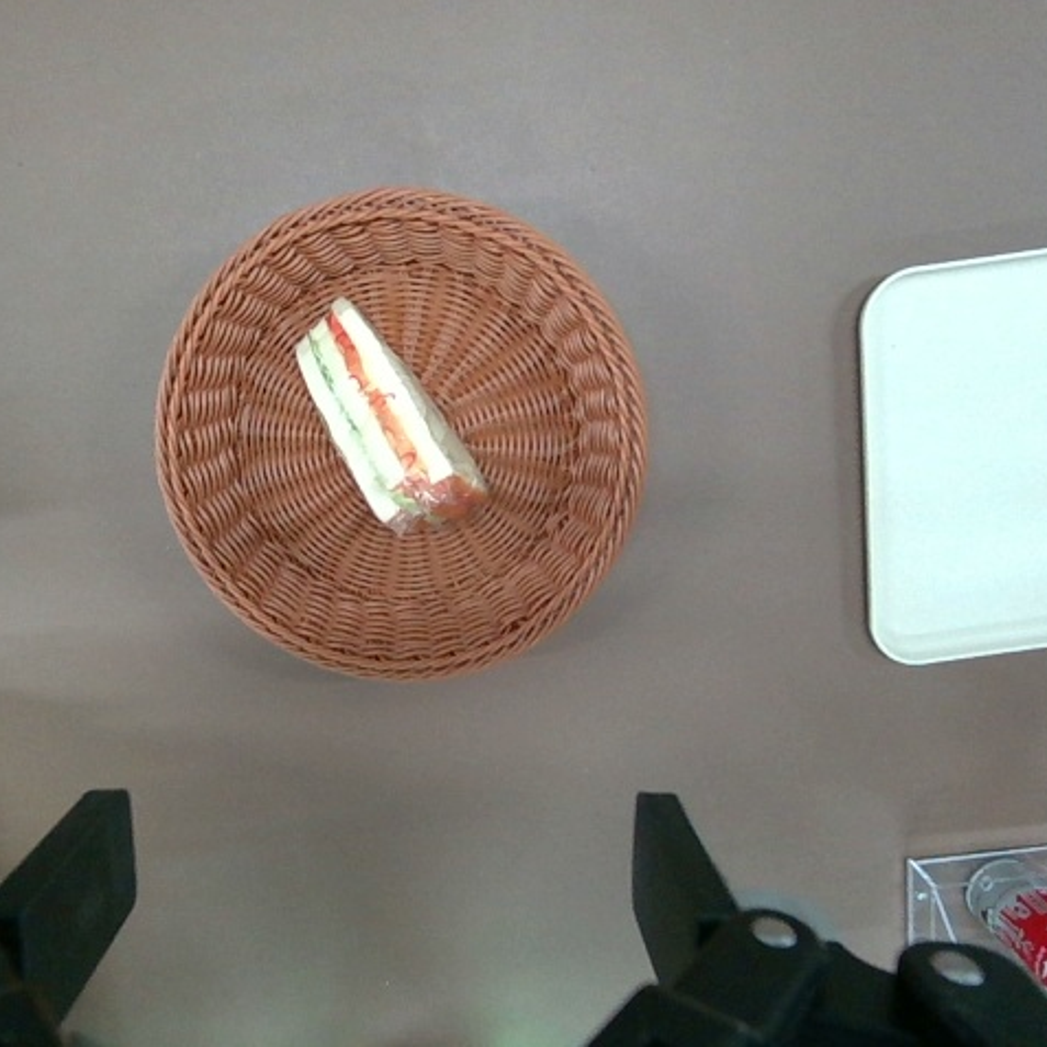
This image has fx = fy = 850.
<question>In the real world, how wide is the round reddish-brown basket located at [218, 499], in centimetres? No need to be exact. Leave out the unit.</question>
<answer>29</answer>
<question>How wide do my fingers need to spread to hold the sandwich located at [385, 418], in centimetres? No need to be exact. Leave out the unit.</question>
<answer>5</answer>
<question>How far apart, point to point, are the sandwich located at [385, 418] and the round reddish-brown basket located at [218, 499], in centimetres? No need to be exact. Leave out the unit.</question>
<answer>15</answer>
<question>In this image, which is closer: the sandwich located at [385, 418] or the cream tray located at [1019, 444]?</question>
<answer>sandwich</answer>
